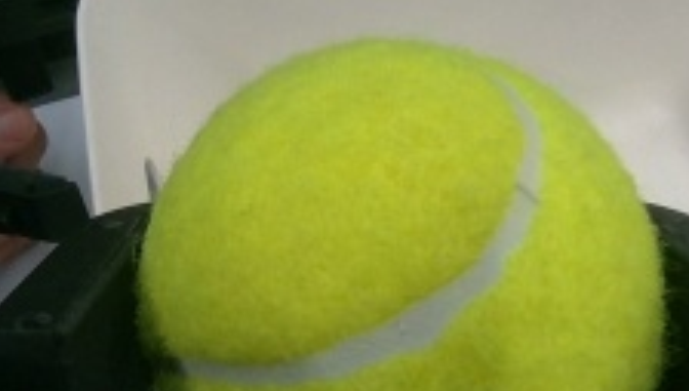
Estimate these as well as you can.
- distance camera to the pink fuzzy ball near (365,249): not in the image
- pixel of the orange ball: orange ball not visible
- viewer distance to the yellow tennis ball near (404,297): 68 millimetres
